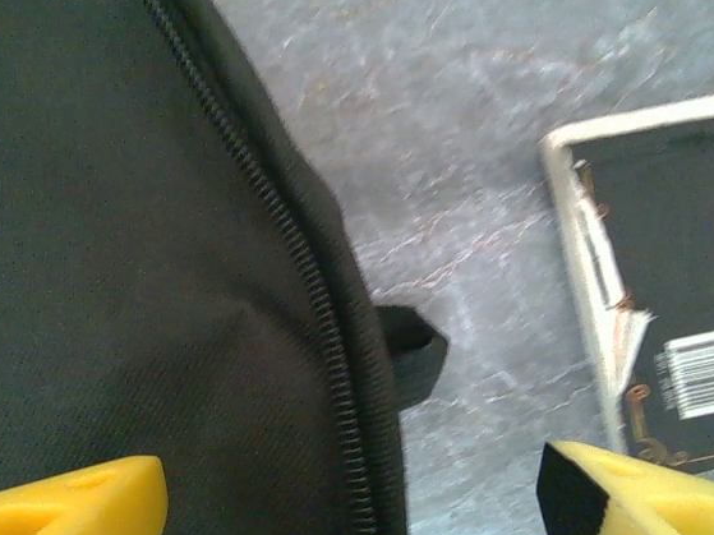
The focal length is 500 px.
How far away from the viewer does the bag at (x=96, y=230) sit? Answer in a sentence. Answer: I'd estimate 0.166 m.
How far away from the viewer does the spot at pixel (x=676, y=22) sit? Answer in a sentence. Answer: I'd estimate 0.221 m.
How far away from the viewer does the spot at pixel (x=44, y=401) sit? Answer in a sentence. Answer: I'd estimate 0.152 m.
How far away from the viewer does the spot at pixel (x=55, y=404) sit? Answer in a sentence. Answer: I'd estimate 0.152 m.
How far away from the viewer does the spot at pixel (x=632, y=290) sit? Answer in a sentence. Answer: I'd estimate 0.196 m.
